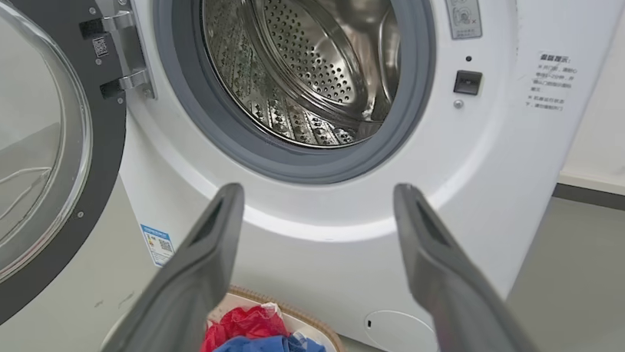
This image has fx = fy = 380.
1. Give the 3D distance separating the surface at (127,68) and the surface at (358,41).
44.5 cm
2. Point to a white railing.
can't see any white railing
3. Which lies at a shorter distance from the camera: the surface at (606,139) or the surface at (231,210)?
the surface at (231,210)
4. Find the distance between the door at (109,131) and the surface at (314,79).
45.6 cm
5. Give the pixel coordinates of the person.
not visible
